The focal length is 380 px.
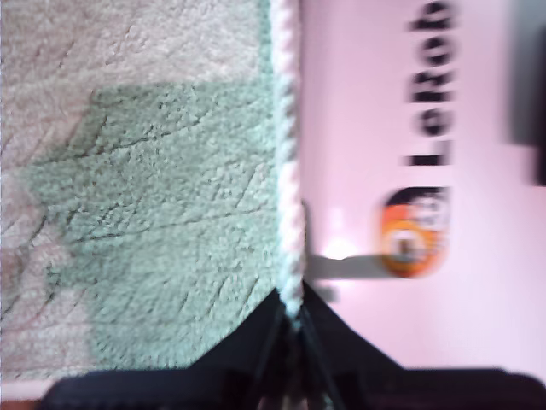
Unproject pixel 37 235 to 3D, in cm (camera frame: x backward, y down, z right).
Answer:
(-20.0, 1.3, -12.4)

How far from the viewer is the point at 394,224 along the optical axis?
20.0 centimetres

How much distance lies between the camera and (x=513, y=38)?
0.195 meters

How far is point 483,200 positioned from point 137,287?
0.182m

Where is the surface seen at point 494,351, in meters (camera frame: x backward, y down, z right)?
(-0.201, 0.073, 0.112)

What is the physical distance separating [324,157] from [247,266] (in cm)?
6.9

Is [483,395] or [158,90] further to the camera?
[158,90]

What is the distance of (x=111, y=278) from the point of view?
19.9 centimetres

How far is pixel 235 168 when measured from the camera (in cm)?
19.6

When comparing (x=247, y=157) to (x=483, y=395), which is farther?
(x=247, y=157)

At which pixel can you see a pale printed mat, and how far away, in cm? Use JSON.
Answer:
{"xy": [367, 128], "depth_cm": 19.9}

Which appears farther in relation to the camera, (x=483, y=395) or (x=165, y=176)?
(x=165, y=176)

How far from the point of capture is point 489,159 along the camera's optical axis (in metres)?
0.197

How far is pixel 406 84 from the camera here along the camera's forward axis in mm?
197

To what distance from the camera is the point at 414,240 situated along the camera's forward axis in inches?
7.88

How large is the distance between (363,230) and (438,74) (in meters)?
0.087

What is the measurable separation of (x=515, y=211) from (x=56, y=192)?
0.235 metres

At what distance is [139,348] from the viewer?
0.646 ft
